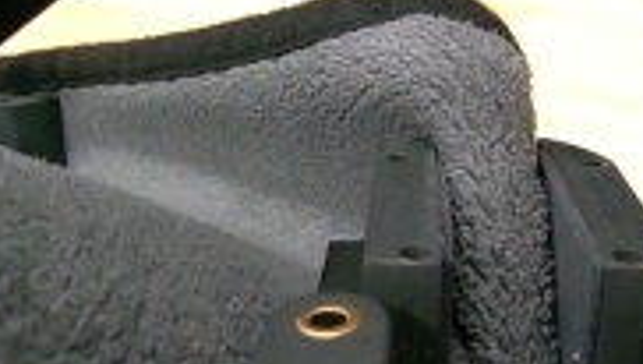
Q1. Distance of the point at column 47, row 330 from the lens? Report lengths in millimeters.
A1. 83

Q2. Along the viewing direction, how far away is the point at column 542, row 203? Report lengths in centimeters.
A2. 9.1

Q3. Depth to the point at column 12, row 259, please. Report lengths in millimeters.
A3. 88

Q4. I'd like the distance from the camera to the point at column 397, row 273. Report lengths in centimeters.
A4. 7.5

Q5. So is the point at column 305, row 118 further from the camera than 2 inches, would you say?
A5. yes

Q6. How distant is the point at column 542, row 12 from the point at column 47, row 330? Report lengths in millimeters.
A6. 313

